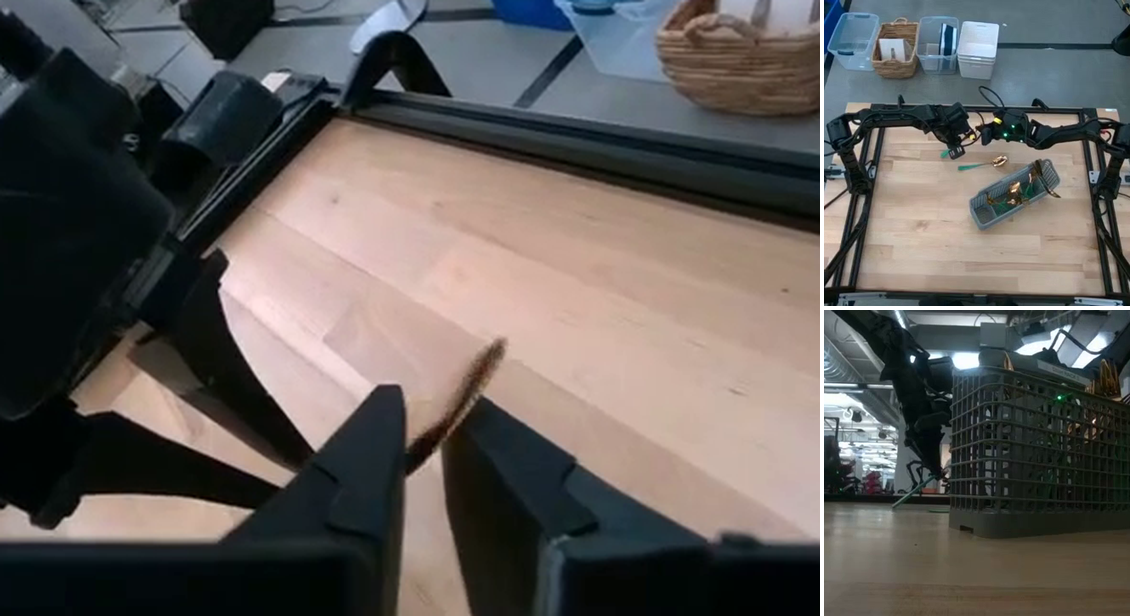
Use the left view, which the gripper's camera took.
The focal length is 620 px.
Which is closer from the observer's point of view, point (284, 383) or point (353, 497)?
point (353, 497)

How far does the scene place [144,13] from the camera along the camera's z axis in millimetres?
4090

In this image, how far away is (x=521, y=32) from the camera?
213.5cm

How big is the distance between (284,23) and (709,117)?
2901mm

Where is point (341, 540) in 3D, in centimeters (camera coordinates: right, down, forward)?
(-0.6, 2.1, 5.7)

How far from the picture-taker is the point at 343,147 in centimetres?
47.2

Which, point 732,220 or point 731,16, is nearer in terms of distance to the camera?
point 732,220

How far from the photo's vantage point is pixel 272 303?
0.398m

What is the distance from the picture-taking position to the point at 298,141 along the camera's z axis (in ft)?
1.661

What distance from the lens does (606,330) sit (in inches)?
10.23

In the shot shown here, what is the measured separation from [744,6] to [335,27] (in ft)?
7.400

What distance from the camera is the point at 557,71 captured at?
188.2 centimetres

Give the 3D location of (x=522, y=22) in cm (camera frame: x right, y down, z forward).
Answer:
(38.0, -97.2, 213.9)

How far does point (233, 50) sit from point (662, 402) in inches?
155.71

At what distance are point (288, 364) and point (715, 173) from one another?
0.231 meters

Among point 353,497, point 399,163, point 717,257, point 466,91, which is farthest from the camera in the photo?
point 466,91

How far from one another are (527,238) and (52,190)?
0.807ft

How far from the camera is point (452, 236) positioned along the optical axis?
0.345 m

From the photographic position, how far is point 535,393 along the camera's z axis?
0.258m

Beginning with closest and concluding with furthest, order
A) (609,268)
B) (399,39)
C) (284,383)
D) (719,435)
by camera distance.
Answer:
(719,435) < (609,268) < (284,383) < (399,39)

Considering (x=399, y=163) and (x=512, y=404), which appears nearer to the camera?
(x=512, y=404)

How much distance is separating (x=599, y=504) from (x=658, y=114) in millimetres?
1669

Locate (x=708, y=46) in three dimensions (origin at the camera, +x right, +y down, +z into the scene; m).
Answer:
(0.602, -0.529, 1.297)
